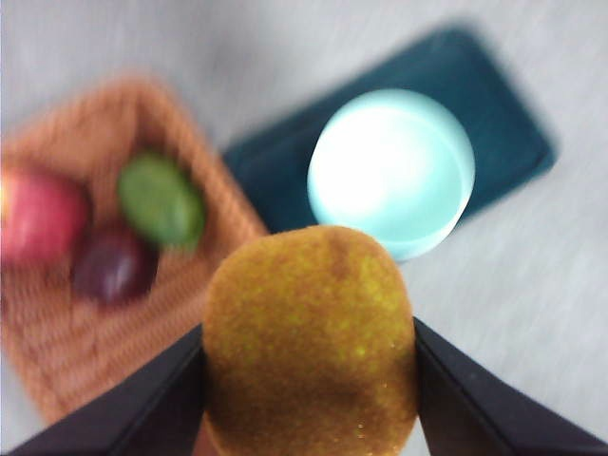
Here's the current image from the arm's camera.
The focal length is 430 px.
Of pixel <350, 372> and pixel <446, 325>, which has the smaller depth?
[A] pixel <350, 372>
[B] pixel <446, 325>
[A] pixel <350, 372>
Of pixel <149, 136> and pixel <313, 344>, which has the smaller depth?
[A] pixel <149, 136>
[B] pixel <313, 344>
[B] pixel <313, 344>
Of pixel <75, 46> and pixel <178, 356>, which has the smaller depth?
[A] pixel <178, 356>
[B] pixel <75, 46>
[A] pixel <178, 356>
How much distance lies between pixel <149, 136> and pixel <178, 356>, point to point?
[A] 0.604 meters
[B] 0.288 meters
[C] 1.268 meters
[B] 0.288 meters
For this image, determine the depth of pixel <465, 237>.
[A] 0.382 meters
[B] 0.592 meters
[A] 0.382 meters
